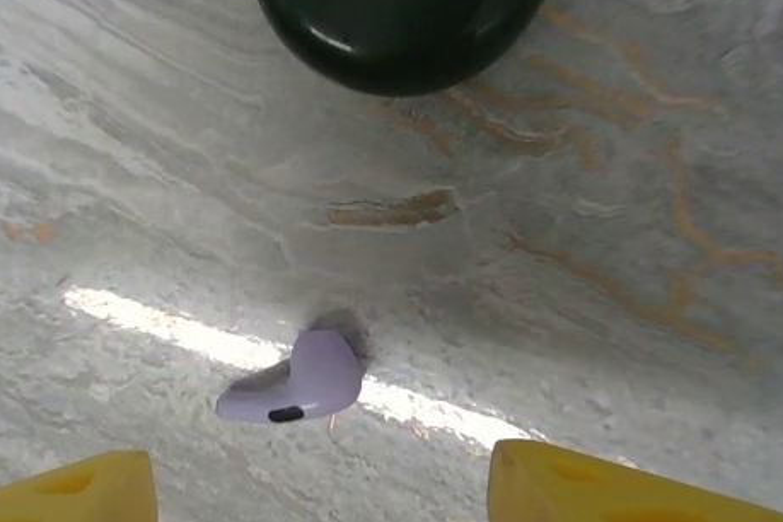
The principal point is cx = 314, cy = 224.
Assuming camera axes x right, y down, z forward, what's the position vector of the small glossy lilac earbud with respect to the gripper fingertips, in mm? [-4, -5, 34]
